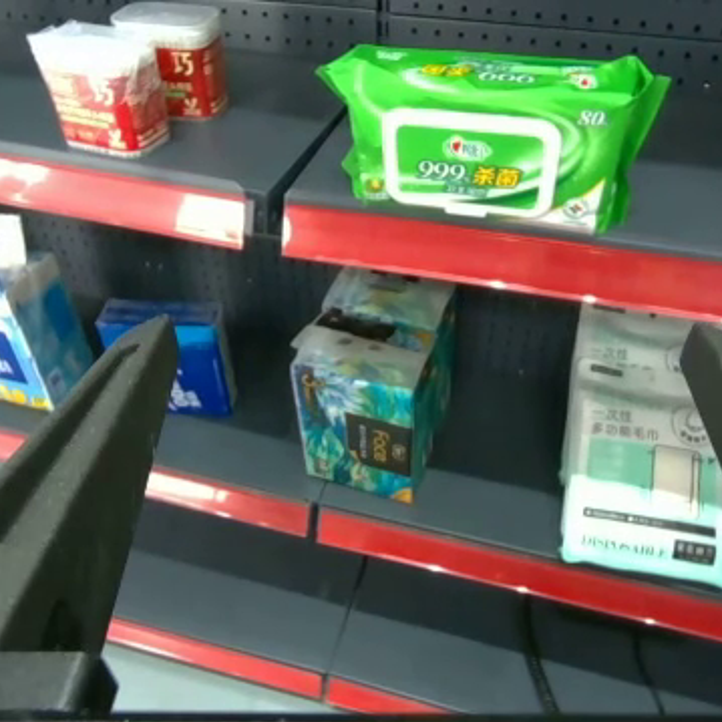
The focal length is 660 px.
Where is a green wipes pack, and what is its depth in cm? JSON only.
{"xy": [495, 133], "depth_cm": 41.6}
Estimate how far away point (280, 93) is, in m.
0.637
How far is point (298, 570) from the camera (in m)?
1.068
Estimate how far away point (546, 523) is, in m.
0.745
